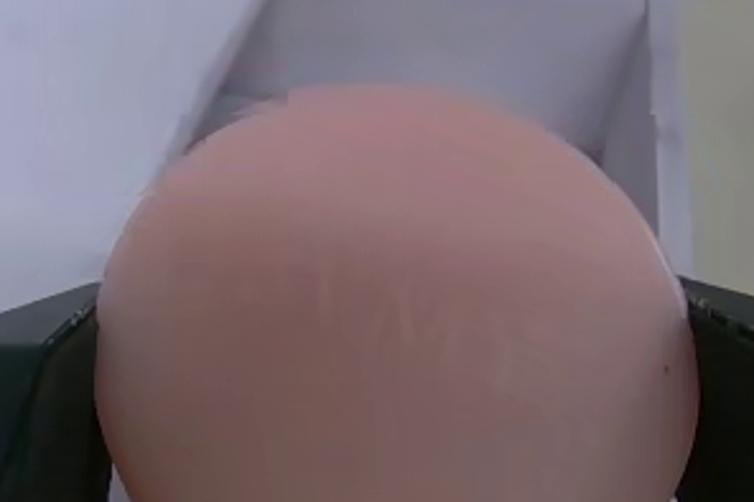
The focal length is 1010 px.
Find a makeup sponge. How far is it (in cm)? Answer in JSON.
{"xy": [398, 358], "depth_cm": 8.5}
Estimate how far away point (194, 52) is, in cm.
18.4
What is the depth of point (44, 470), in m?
0.075
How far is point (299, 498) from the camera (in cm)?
8.1
